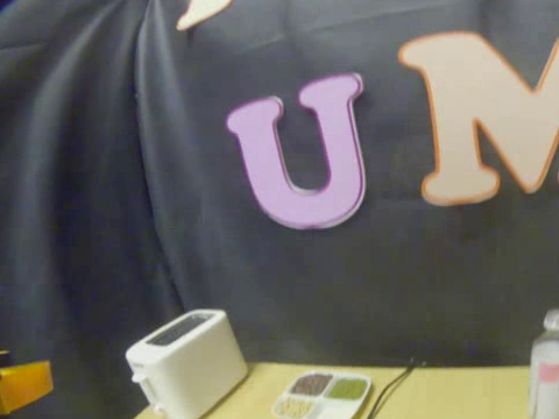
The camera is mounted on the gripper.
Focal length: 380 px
Input: Can you see whether the spot at pixel (420, 350) or the spot at pixel (501, 73) is farther from the camera?
Output: the spot at pixel (420, 350)
Input: Does the spot at pixel (415, 267) or the spot at pixel (248, 168) sit farther from the camera?
Output: the spot at pixel (248, 168)
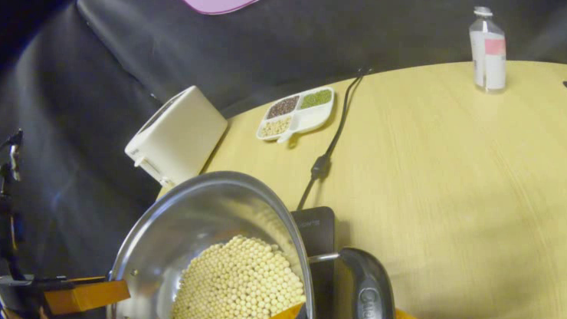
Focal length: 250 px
Input: Can you see whether the cooktop @ (316, 228) or the pot @ (192, 208) is farther from the camera?
Output: the pot
Input: Does the spot at pixel (442, 242) or the spot at pixel (331, 29) sit farther from the camera?
Output: the spot at pixel (331, 29)
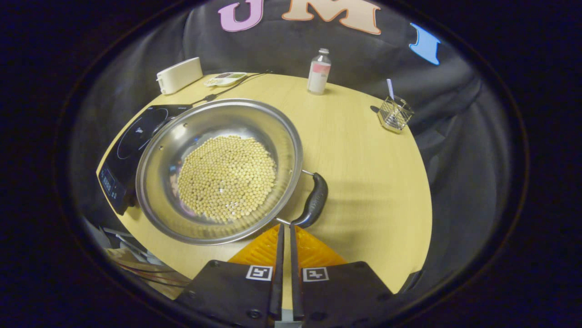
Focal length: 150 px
Input: Can you see whether the small divided dish @ (225, 80) or the tabletop @ (363, 150) is farther from the camera?
Output: the small divided dish
Input: Does the spot at pixel (210, 87) or the spot at pixel (377, 179) sit farther from the camera?
Output: the spot at pixel (210, 87)
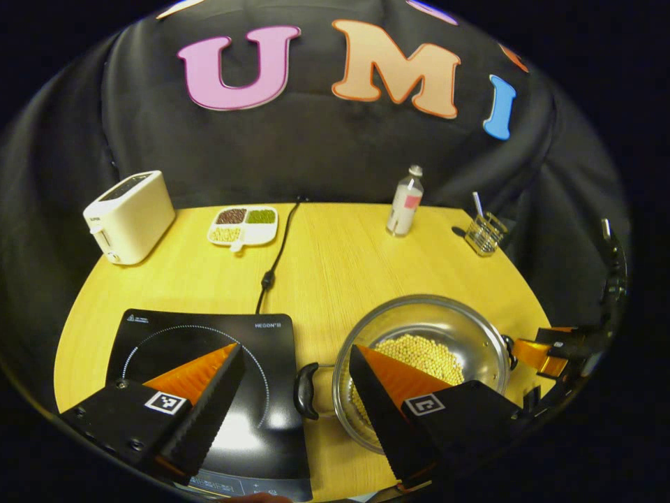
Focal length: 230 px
Input: Can you see whether the small bottle @ (404, 202) or the induction cooktop @ (186, 335) is farther from the camera?
Output: the small bottle
Input: Does the spot at pixel (363, 134) or the pot @ (430, 334) sit farther from the camera?
Output: the spot at pixel (363, 134)
